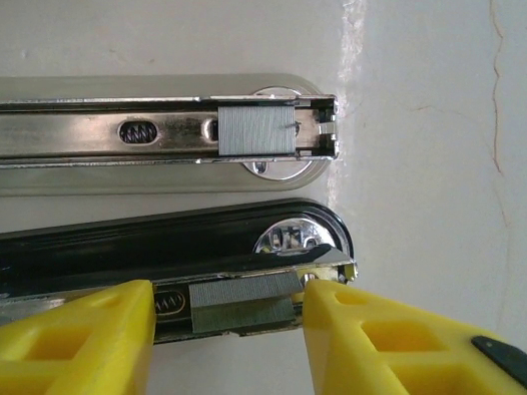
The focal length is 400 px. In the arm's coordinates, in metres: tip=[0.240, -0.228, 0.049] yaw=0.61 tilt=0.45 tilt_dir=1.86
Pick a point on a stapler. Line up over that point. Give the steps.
Stapler: pixel (102, 127)
Spot straight below the gripper: (229, 300)
Gap right in the image ≈ -0.029 m
Gap up in the image ≈ 0.042 m
Image right, in the arm's axes = (cos(yaw), sin(yaw)) = (cos(0.61), sin(0.61)) = (0.820, 0.573)
Image up, in the arm's axes = (-sin(yaw), cos(yaw)) = (-0.573, 0.820)
Move = gap right * image right + gap up * image up = -0.029 * (0.820, 0.573) + 0.042 * (-0.573, 0.820) = (-0.048, 0.018) m
Goal = tip + move = (0.240, -0.228) + (-0.048, 0.018) = (0.192, -0.210) m
Length of the move = sqrt((-0.048)^2 + 0.018^2) = 0.051 m
Already lined up (within 0.02 m)? 0.051 >= 0.02, so no
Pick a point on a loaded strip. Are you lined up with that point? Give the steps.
Loaded strip: pixel (258, 127)
Spot straight below the gripper: (229, 300)
Gap right in the image ≈ 0.008 m
Gap up in the image ≈ 0.041 m
Image right, in the arm's axes = (cos(yaw), sin(yaw)) = (cos(0.61), sin(0.61)) = (0.820, 0.573)
Image up, in the arm's axes = (-sin(yaw), cos(yaw)) = (-0.573, 0.820)
Move = gap right * image right + gap up * image up = 0.008 * (0.820, 0.573) + 0.041 * (-0.573, 0.820) = (-0.017, 0.038) m
Goal = tip + move = (0.240, -0.228) + (-0.017, 0.038) = (0.223, -0.190) m
Length of the move = sqrt((-0.017)^2 + 0.038^2) = 0.042 m
Lined up (within 0.02 m)? 0.042 >= 0.02, so no
